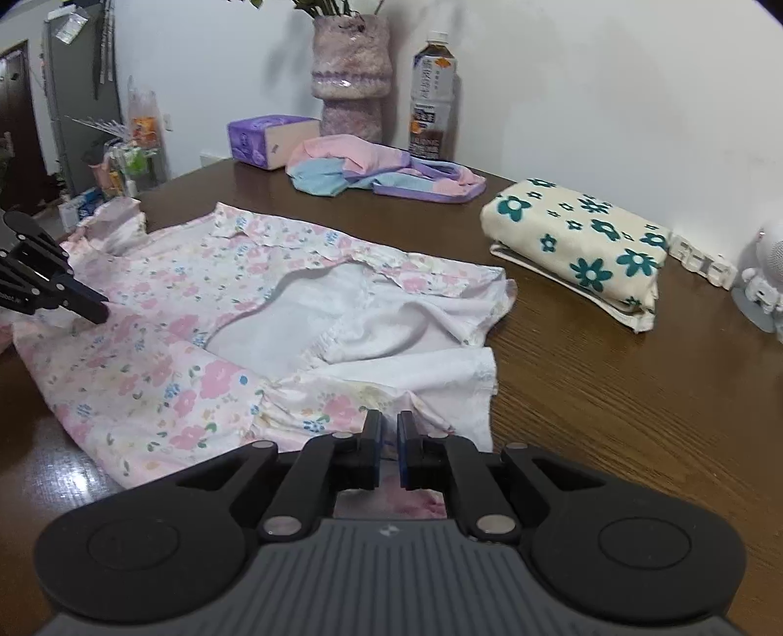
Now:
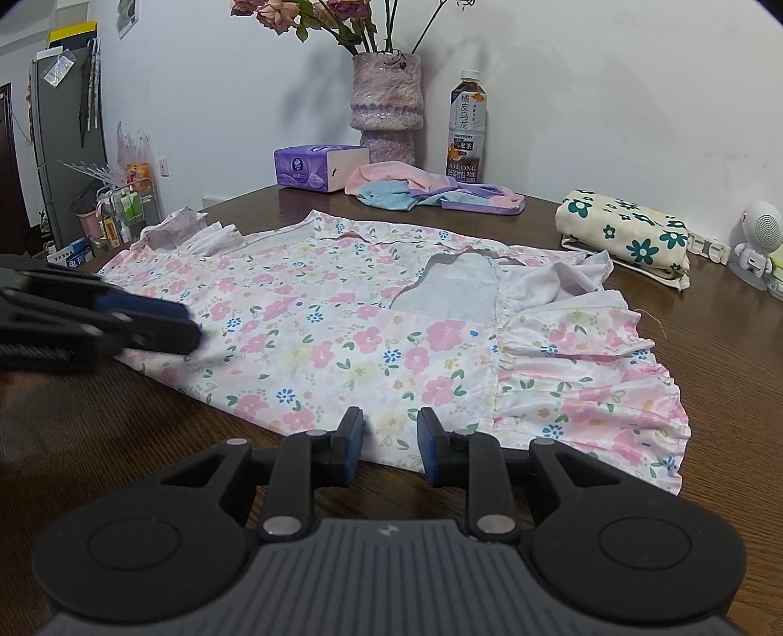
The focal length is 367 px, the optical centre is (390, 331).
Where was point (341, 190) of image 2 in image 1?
[283, 167]
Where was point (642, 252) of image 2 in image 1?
[590, 275]
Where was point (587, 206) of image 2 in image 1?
[525, 206]
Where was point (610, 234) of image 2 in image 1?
[550, 246]
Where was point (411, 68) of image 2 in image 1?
[373, 30]
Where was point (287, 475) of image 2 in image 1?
on the gripper
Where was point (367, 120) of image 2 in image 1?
[323, 89]
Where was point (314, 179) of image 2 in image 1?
[257, 156]
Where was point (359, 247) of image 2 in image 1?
[241, 250]
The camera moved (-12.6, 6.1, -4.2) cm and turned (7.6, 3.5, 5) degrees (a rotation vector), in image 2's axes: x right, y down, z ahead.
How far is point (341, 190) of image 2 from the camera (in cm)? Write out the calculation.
Same point in image 1: (283, 167)
Lens distortion: too large to triangulate
Estimated depth ≈ 55.0 cm
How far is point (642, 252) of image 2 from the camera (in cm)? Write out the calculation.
Same point in image 1: (590, 275)
Lens distortion: too large to triangulate
Estimated depth ≈ 31.3 cm
